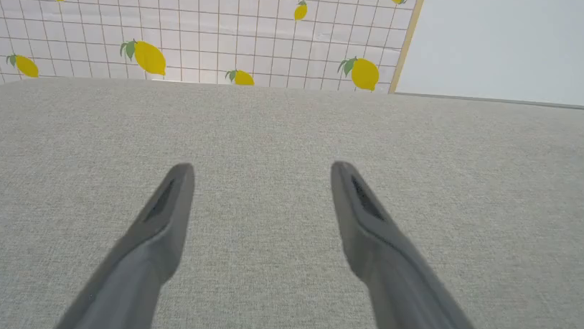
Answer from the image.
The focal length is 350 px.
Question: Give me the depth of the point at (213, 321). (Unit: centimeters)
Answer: 18.4 cm

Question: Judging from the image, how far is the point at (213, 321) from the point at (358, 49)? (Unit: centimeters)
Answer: 81.6 cm

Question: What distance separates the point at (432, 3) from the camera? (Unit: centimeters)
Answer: 99.5 cm

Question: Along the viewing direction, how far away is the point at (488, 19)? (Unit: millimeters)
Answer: 1043 mm

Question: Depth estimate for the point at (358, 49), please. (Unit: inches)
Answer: 34.8 in

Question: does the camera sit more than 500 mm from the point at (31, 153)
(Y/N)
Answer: N

